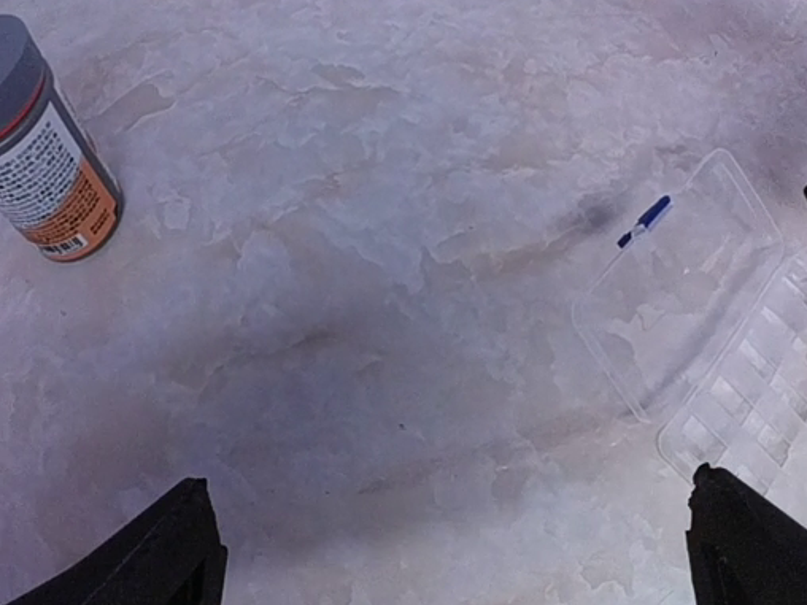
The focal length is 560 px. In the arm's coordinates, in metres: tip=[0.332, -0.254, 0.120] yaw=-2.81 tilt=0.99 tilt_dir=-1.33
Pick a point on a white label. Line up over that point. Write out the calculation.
White label: pixel (29, 178)
Spot straight below the gripper: (411, 520)
Offset right in the image: about -0.149 m
Offset up in the image: about 0.101 m
Image right, in the arm's axes = (cos(yaw), sin(yaw)) = (cos(-2.81), sin(-2.81)) = (-0.946, -0.326)
Image up, in the arm's axes = (-sin(yaw), cos(yaw)) = (0.326, -0.946)
Move = offset right * image right + offset up * image up = -0.149 * (-0.946, -0.326) + 0.101 * (0.326, -0.946) = (0.174, -0.047) m
Goal = tip + move = (0.332, -0.254) + (0.174, -0.047) = (0.506, -0.301) m
Distance to move = sqrt(0.174^2 + (-0.047)^2) = 0.180 m
Lined up to begin with (within 0.02 m)? 0.180 >= 0.02, so no
